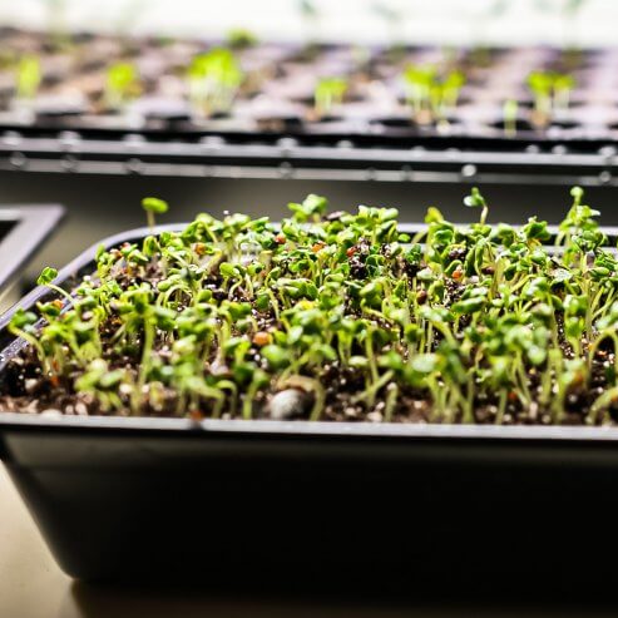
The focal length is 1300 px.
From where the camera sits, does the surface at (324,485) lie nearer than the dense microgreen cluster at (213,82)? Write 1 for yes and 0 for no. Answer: 1
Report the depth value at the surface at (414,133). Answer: Around 48.5 cm.
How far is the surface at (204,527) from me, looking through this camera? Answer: It's about 34.7 cm away.
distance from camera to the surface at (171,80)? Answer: That's 55.9 cm.
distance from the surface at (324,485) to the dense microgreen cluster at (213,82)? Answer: About 25.6 cm apart.
